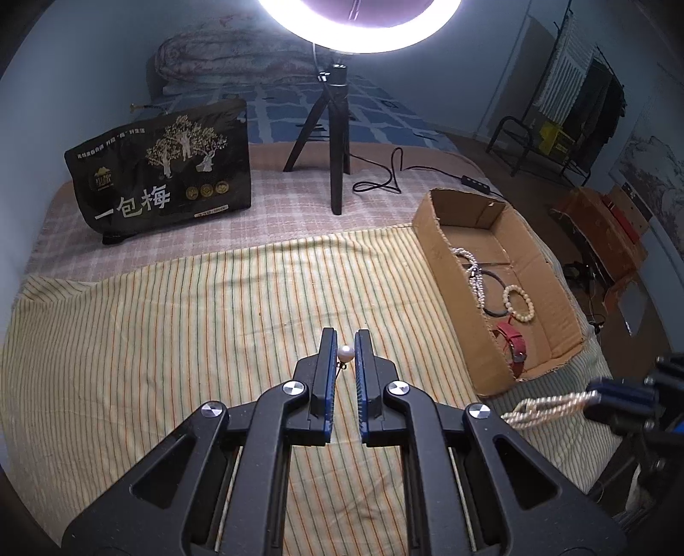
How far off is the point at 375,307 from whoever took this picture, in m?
0.279 m
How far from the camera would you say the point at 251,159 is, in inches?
16.4 in
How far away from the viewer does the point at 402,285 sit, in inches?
11.8 in
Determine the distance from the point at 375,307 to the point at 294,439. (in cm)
21.8 cm
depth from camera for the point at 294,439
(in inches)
2.6 in
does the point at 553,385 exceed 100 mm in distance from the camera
yes
